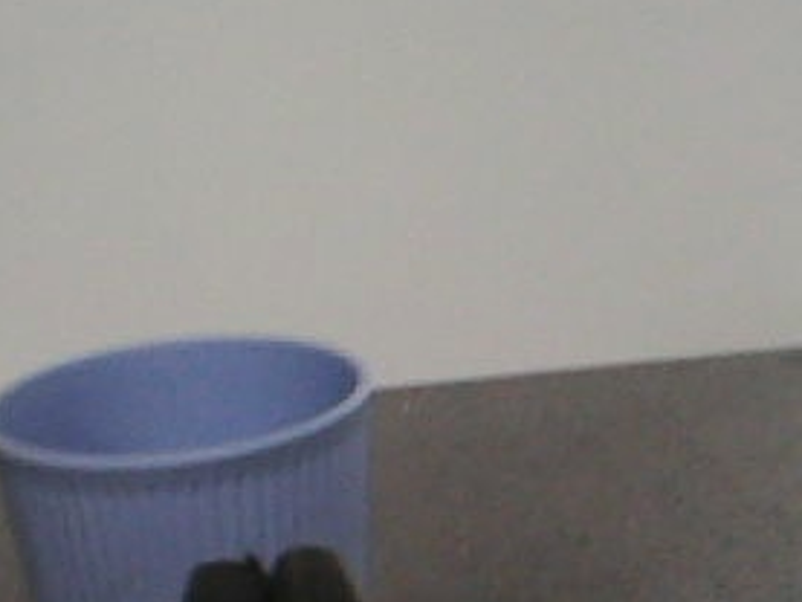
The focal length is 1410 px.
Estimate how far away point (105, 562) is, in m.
0.27
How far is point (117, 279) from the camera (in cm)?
61.2
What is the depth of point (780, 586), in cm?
41.6
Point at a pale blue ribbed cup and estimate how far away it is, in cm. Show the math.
Position in the image: (157, 481)
Endpoints: (27, 570), (367, 466)
Size in pixels = √((367 − 27)² + (570 − 466)²) = 356 px
Actual size ≈ 7.2 cm
Distance from the camera = focal length × actual size / size in pixels = 1410 × 7.2 / 356 = 28.5 cm
